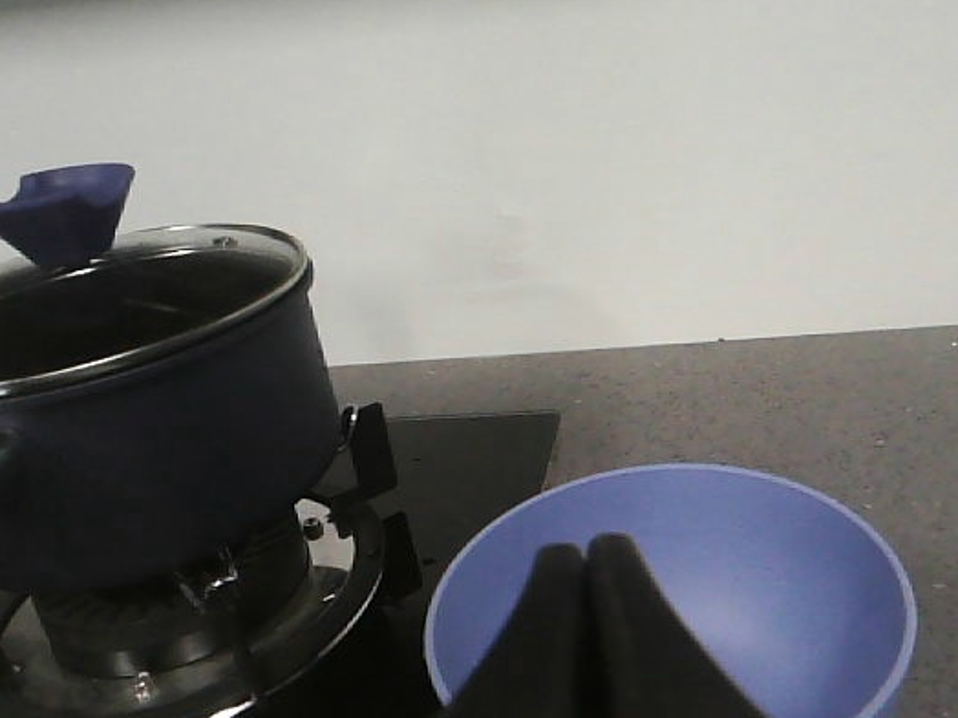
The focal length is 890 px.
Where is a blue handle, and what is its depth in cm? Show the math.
Position in the image: (63, 212)
Edges: (65, 168), (65, 267)
Size in pixels = 267 - 168 = 99 px
Real size ≈ 3.9 cm
Distance from the camera = focal length · real size / size in pixels = 890 · 3.9 / 99 = 35.1 cm
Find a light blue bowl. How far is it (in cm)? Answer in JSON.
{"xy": [790, 591], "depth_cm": 33.2}
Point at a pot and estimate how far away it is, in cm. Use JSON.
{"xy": [169, 419], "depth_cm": 30.0}
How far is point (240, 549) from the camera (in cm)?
35.9
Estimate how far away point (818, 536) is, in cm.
31.9
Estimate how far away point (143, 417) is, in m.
0.294
